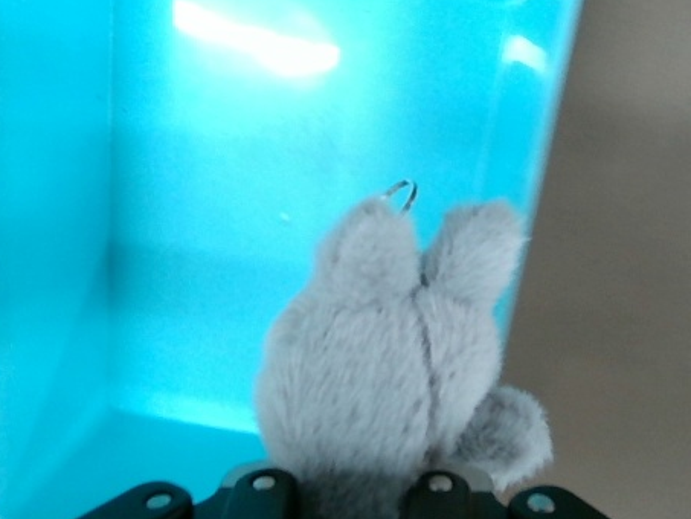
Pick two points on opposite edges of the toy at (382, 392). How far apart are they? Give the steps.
Physical size: about 5.1 cm
Opposite edges: (255, 408), (497, 378)
Apparent size = sqrt((497 - 255)^2 + (408 - 378)^2) = 244 px
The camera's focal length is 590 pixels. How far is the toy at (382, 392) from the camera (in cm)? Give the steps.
Depth = focal length * physical size / apparent size = 590 * 5.1 / 244 = 12.3 cm
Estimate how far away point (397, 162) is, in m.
0.343
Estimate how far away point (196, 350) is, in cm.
38.3
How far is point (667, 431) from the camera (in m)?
0.388
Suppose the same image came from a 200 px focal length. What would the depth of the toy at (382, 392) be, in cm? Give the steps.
Depth = focal length * physical size / apparent size = 200 * 5.1 / 244 = 4.2 cm
